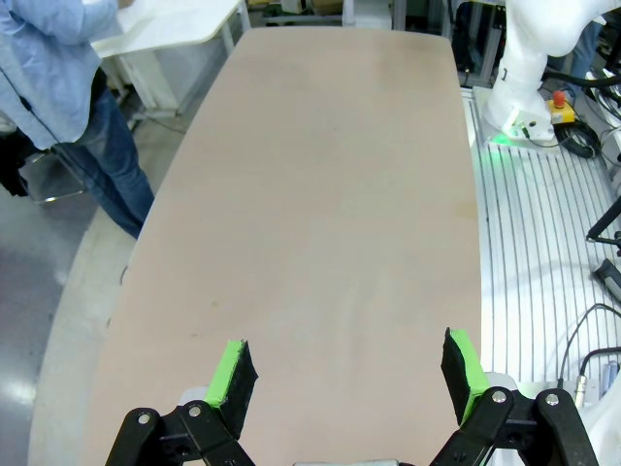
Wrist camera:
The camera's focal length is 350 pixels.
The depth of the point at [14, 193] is 67.5 inches.
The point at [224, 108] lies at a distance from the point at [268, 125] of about 5.3 inches.
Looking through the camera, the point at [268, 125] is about 28.0 inches away.
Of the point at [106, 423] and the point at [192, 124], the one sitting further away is the point at [192, 124].
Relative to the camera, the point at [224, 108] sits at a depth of 29.8 inches.
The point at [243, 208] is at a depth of 24.3 inches.
